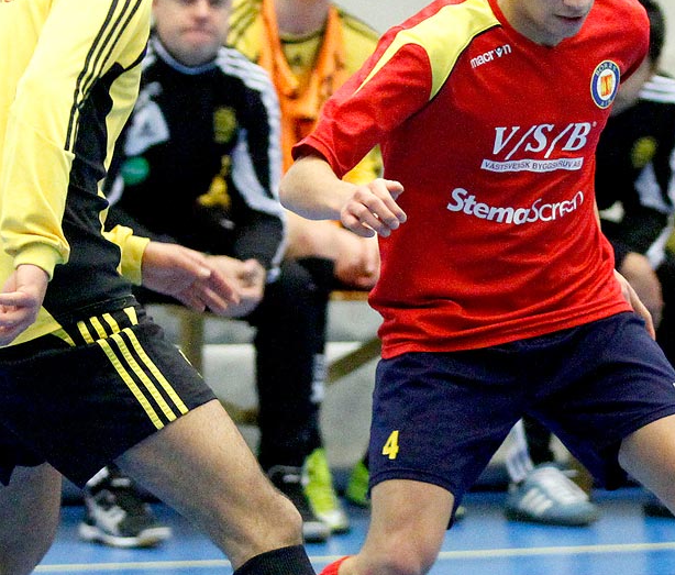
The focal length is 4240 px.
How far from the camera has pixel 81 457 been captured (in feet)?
21.7

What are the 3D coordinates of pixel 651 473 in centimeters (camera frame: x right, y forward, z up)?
(58, 784, -34)

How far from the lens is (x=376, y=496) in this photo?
26.0ft

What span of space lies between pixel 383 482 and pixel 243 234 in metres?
6.07

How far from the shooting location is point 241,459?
664 centimetres

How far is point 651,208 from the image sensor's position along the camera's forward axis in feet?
49.5

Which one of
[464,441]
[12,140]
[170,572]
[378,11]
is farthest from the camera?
[378,11]

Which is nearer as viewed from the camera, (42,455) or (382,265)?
(42,455)

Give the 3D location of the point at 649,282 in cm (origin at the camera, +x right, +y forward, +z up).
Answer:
(108, 1468, 2)

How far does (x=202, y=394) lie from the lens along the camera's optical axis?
21.9 feet

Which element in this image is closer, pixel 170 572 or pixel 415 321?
pixel 415 321

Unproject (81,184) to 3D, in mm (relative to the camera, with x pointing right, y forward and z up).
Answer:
(-407, 6756, 164)

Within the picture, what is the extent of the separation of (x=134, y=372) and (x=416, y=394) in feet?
5.15

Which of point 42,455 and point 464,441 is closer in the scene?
point 42,455

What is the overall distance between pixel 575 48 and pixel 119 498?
223 inches

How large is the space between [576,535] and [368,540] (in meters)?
6.55

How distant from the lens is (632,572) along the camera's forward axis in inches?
506

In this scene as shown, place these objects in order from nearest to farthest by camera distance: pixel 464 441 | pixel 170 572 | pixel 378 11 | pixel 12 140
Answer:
1. pixel 12 140
2. pixel 464 441
3. pixel 170 572
4. pixel 378 11

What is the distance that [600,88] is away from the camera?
829 cm

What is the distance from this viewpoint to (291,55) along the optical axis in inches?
605

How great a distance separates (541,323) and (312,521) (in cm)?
576

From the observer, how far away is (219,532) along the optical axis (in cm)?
668

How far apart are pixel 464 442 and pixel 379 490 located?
0.19m
